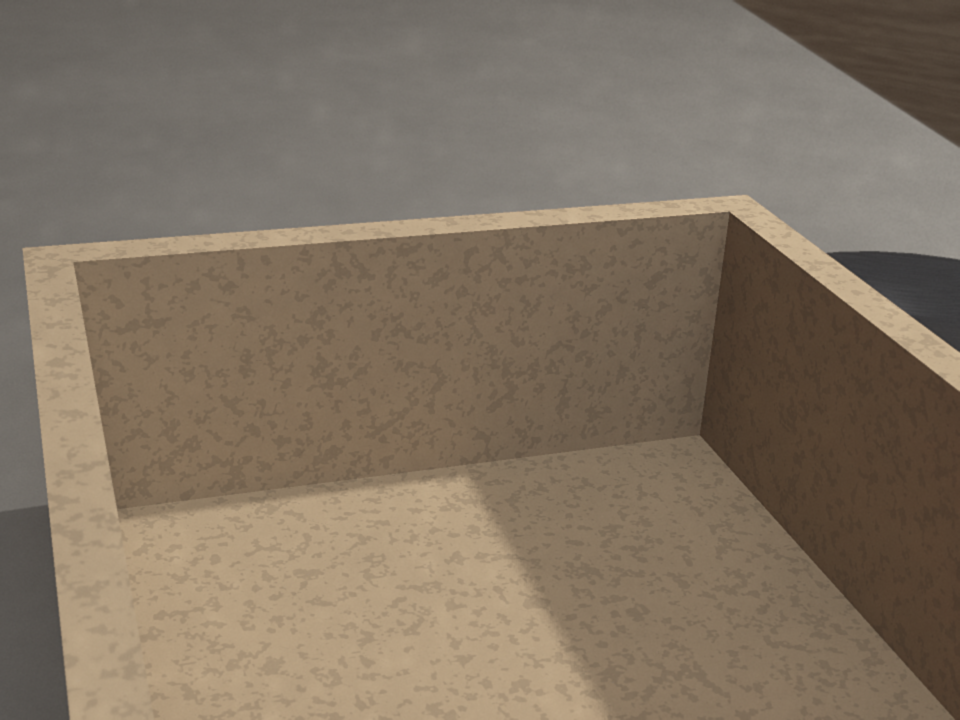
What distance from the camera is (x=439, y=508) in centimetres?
38.8

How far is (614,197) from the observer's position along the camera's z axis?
2.037ft

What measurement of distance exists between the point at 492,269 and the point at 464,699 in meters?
0.119

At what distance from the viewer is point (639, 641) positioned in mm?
340

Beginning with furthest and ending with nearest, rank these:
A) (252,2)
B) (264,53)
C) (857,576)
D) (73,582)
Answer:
(252,2), (264,53), (857,576), (73,582)

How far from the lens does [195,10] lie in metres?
0.884

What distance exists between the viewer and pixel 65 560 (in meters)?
0.237

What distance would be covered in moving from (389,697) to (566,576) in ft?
0.211

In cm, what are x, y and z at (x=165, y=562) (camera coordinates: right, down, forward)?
(-7.9, 5.1, 36.0)

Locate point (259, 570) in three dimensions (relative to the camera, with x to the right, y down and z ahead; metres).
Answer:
(-0.055, 0.053, 0.359)

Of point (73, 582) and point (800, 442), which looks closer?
point (73, 582)

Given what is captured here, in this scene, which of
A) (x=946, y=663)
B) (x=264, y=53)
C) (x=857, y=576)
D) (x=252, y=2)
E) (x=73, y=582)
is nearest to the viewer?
(x=73, y=582)

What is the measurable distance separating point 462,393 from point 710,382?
76mm

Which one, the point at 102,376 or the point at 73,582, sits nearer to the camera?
the point at 73,582

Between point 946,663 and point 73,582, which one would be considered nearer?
point 73,582

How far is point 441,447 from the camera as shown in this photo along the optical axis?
0.404m

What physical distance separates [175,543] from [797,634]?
0.158 meters

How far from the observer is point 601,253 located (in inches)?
15.41

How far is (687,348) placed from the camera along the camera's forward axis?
0.415 metres

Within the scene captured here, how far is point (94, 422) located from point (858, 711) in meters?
0.179

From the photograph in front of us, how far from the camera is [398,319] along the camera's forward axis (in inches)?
15.00

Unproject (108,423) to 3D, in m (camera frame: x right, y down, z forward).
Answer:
(-0.096, 0.016, 0.368)

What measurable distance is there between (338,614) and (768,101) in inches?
19.77
